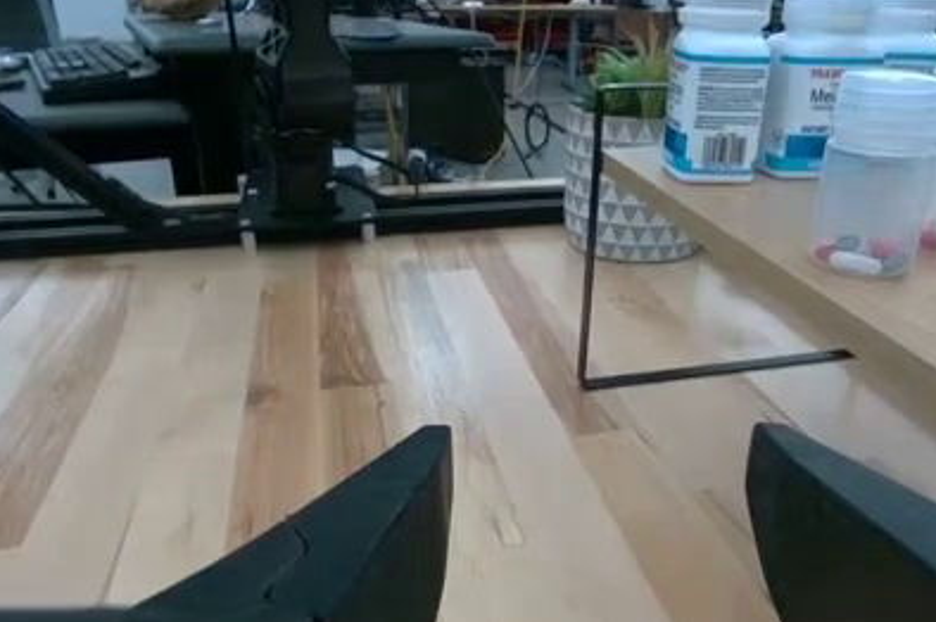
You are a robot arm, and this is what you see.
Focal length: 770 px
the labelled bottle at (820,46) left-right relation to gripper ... Right
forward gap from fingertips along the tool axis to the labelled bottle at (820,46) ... 29.0 centimeters
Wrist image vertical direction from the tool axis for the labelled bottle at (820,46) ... Up
